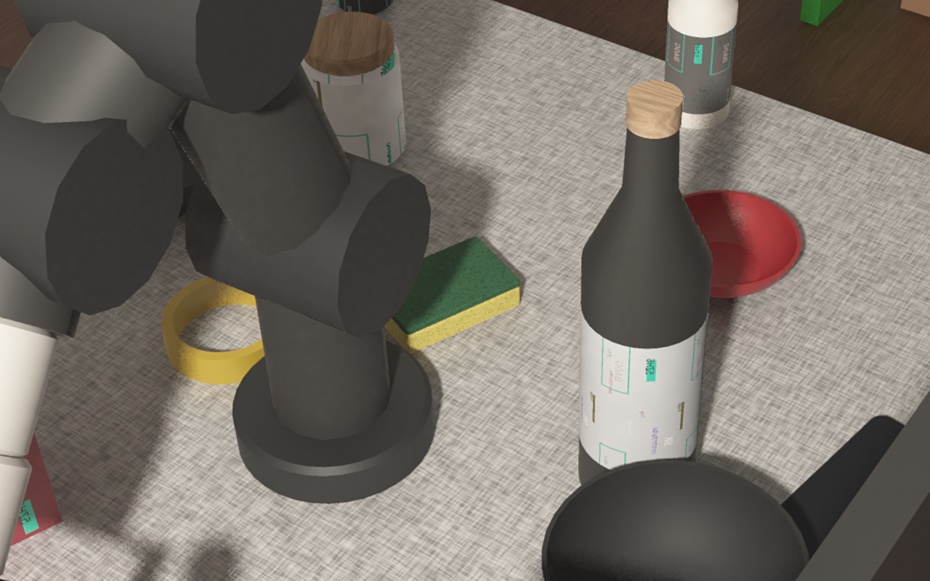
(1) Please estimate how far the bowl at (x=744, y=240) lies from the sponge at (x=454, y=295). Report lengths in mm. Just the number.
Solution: 231
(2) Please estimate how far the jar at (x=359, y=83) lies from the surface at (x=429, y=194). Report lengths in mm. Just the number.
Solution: 107
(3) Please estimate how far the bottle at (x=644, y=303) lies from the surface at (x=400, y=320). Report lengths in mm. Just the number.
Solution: 275
